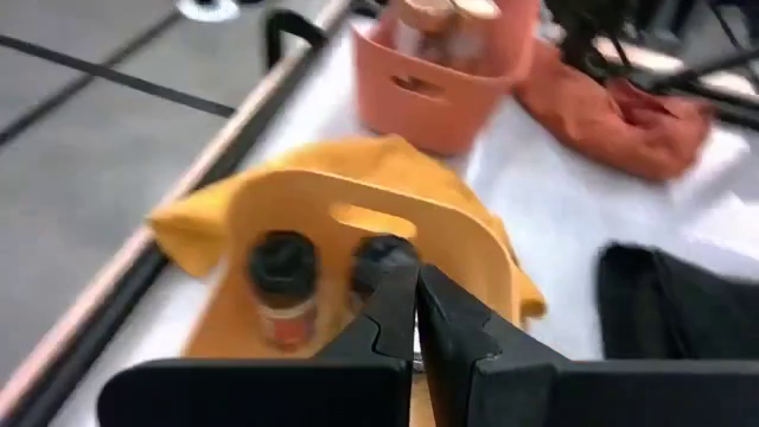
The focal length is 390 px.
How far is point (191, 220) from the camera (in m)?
0.313
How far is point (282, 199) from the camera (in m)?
0.265
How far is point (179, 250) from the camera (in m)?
0.319
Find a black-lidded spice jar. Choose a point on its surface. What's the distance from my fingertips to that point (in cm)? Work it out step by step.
Where the fingertips would meet: pixel (417, 284), depth ≈ 11.0 cm
Black-lidded spice jar: pixel (282, 267), depth ≈ 22.5 cm
Forward = object depth − fingertip depth = 22.5 − 11.0 = 11.5 cm
Right of the fingertips ≈ -6.8 cm
Down from the fingertips ≈ 1.0 cm
Total distance = √(forward² + right² + down²) = √(11.5² + (-6.8)² + 1.0²) = 13.4 cm
